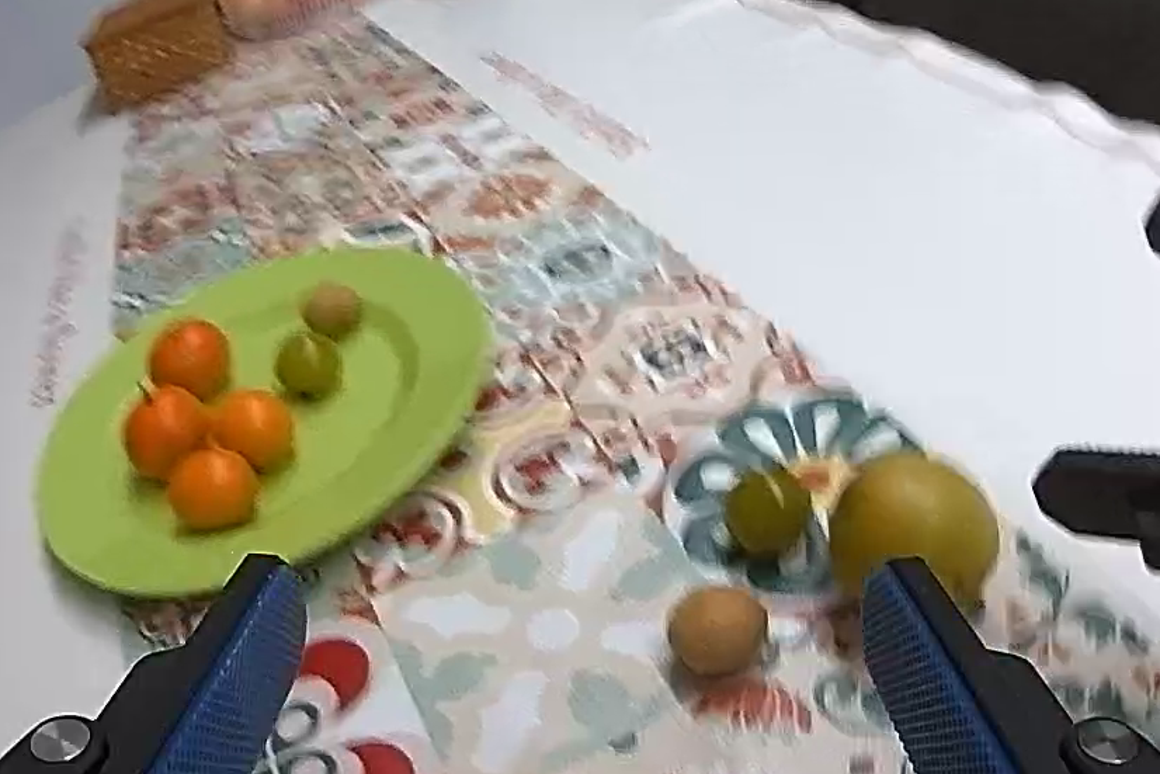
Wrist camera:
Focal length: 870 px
1. In the wrist camera image, does the green plate at x=417, y=357 need to be moved right or left to be at the small tan round fruit at x=714, y=624?
right
2. Can you tell me if the small tan round fruit at x=714, y=624 is too wide for a gripper that opens to 0.012 m?
yes
3. If the green plate at x=417, y=357 were slid to the small tan round fruit at x=714, y=624, which way would it move in the image, down or up?
down
